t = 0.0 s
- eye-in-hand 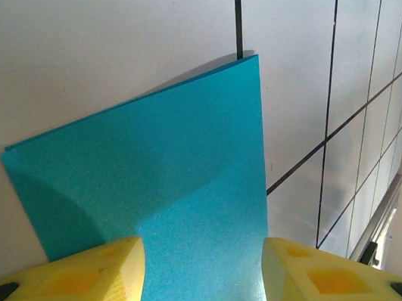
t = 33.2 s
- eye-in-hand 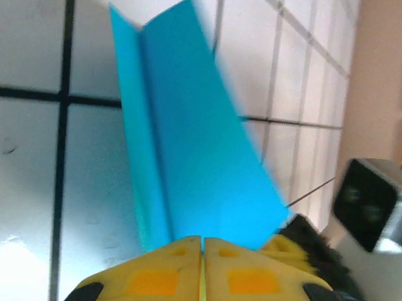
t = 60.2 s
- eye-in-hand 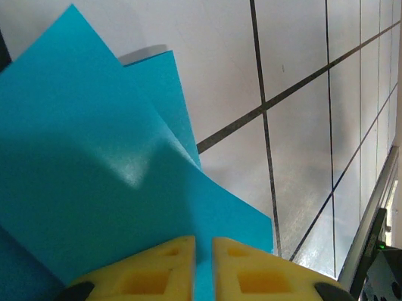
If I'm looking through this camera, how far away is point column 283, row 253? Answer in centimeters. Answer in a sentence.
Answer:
The range from the camera to point column 283, row 253 is 17.4 cm.
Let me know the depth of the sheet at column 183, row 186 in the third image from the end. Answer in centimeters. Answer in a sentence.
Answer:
The image puts the sheet at column 183, row 186 in the third image from the end at a depth of 10.6 cm.
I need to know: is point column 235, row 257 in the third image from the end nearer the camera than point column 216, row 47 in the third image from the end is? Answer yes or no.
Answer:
No.
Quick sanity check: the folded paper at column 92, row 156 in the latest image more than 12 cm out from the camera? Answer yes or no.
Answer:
No.
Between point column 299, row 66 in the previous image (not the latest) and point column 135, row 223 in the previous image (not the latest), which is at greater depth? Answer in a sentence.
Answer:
Seen from the camera, of point column 299, row 66 in the previous image (not the latest) and point column 135, row 223 in the previous image (not the latest) the further one is point column 299, row 66 in the previous image (not the latest).
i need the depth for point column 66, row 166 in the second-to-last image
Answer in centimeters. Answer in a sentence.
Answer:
The distance from the camera to point column 66, row 166 in the second-to-last image is 11.5 cm.
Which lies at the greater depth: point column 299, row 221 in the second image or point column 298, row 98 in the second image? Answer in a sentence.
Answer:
Depth comparison of point column 299, row 221 in the second image and point column 298, row 98 in the second image: the farther is point column 298, row 98 in the second image.
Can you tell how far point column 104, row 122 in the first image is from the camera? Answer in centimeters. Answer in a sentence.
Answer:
Point column 104, row 122 in the first image has a depth from the camera of 7.8 cm.
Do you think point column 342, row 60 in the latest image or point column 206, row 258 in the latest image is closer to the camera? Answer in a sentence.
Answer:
Between point column 206, row 258 in the latest image and point column 342, row 60 in the latest image, the nearer to the camera turns out to be point column 206, row 258 in the latest image.
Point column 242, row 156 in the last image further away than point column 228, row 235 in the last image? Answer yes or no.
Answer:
Yes.
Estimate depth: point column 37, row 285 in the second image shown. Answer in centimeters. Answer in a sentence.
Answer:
The distance from the camera to point column 37, row 285 in the second image shown is 11.2 cm.
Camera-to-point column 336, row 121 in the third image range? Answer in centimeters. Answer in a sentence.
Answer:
Point column 336, row 121 in the third image has a depth from the camera of 23.8 cm.
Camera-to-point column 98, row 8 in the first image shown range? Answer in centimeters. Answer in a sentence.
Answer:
Point column 98, row 8 in the first image shown appears at a camera distance of 7.1 cm.
